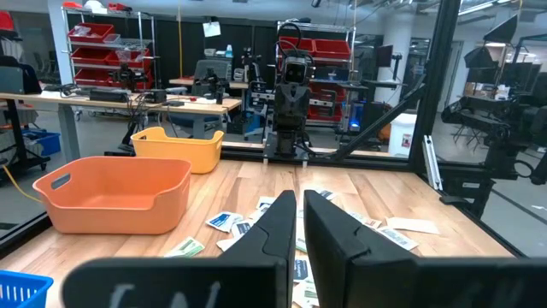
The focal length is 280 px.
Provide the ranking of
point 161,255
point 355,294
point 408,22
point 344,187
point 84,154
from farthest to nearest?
point 408,22 > point 84,154 > point 344,187 > point 161,255 > point 355,294

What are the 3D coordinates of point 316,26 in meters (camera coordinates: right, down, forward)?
(0.664, -2.117, 4.475)

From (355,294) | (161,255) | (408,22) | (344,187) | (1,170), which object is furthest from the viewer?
(408,22)

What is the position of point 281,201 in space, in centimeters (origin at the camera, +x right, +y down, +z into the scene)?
(0.2, 1.5, 9.2)

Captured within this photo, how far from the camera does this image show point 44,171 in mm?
2629

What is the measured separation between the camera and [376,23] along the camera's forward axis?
14.210ft

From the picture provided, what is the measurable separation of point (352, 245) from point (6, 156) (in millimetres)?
3172

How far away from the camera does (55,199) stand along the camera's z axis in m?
0.42

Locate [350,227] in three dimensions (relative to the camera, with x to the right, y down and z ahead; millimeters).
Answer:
(20, 19, 72)

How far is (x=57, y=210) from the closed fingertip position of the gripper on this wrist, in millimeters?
420

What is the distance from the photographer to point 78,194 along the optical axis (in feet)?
1.54

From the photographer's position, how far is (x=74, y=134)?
259.1cm

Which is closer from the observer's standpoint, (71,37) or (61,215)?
(61,215)

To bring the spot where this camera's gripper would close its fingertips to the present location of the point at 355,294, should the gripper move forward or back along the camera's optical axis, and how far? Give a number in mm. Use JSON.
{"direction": "back", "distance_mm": 53}

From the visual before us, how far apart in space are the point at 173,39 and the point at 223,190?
468.1cm

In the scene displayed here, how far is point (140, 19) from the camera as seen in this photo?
170.48 inches

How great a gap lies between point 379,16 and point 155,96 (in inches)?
149.14

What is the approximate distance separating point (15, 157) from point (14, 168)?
0.298ft

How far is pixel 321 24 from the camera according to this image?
456.4 cm

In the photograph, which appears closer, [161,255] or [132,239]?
[161,255]

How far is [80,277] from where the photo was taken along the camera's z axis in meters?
0.03

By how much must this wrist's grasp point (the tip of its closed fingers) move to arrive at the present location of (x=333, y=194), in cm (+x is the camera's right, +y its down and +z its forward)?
(11.4, 6.3, 48.6)

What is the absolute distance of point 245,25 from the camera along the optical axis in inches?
178.45

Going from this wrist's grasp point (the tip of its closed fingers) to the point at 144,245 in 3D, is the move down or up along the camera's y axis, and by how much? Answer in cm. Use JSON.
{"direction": "down", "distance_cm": 10.8}

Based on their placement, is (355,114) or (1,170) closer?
(1,170)

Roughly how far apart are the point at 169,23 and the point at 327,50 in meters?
2.60

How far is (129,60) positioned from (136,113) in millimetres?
2951
